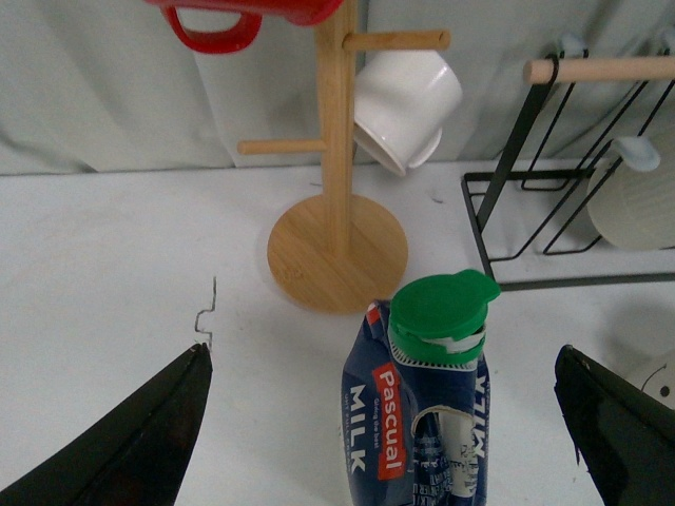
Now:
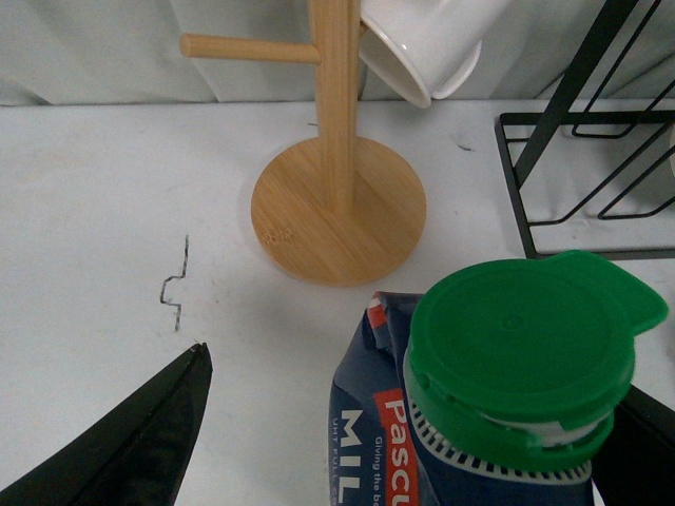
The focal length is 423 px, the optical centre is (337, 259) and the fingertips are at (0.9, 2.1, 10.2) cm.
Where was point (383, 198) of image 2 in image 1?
[373, 242]
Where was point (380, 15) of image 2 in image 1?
[366, 118]
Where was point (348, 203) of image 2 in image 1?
[346, 248]
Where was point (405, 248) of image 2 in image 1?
[392, 282]
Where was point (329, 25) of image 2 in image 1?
[334, 127]
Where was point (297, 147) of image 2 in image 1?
[303, 203]
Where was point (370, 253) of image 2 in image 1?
[364, 287]
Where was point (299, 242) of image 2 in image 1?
[307, 280]
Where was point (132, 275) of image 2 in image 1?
[171, 310]
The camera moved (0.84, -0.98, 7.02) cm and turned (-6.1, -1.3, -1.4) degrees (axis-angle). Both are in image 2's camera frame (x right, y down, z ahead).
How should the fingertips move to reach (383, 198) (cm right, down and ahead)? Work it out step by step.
In image 1: (373, 242)
Lens distortion: small
Without the rotation = (373, 242) rotated by (6.1, 1.3, 1.4) degrees = (384, 197)
Parallax in x = 384 - 383 = 1 px, too small to triangulate
Depth by eye ≈ 29.7 cm
Right of the camera = (x - centre x) · depth / focal length = (383 - 337) · 29.7 / 423 = 3.2 cm
Down from the camera = (y - centre y) · depth / focal length = (198 - 259) · 29.7 / 423 = -4.3 cm
From the fingertips = (right, down, depth) - fingertips = (3.2, -4.3, 29.7) - (0.9, 2.1, 10.2) = (2.3, -6.4, 19.5) cm
Would closing now pinch that exact spot? no
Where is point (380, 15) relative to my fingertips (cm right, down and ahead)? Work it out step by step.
In image 1: (366, 118)
Lens distortion: small
Without the rotation = (366, 118) rotated by (6.1, 1.3, 1.4) degrees = (381, 67)
Parallax in y = 67 - 15 = 52 px
Pixels from centre = 67 - 259 = -192 px
Depth = (focal length · move down - pixels from centre · move ahead) / parallax = (423 · (-0.98) - (-192) · 7.02) / 52 = (-414.54 - (-1347.84)) / 52 = 933.3 / 52 = 17.9 cm
Right of the camera = (x - centre x) · depth / focal length = (380 - 337) · 17.9 / 423 = 1.8 cm
Down from the camera = (y - centre y) · depth / focal length = (15 - 259) · 17.9 / 423 = -10.3 cm
From the fingertips = (right, down, depth) - fingertips = (1.8, -10.3, 17.9) - (0.9, 2.1, 10.2) = (0.9, -12.4, 7.7) cm
Would closing now pinch that exact spot? no
